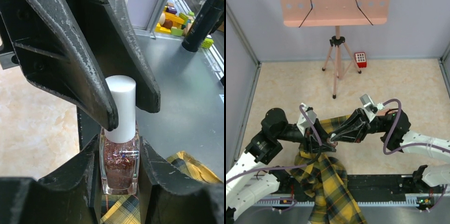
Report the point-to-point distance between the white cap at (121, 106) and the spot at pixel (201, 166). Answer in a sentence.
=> From the white cap at (121, 106) to the spot at pixel (201, 166) it is 47.4 cm.
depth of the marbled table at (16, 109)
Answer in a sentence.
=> The image puts the marbled table at (16, 109) at a depth of 49.0 cm.
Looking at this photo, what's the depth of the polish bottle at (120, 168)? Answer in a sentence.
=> The depth of the polish bottle at (120, 168) is 11.2 cm.
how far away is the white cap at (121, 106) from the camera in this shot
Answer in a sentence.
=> Measured from the camera, the white cap at (121, 106) is 9.5 cm away.
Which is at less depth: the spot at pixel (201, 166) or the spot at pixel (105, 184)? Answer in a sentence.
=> In the comparison between the spot at pixel (201, 166) and the spot at pixel (105, 184), the closer to the camera is the spot at pixel (105, 184).
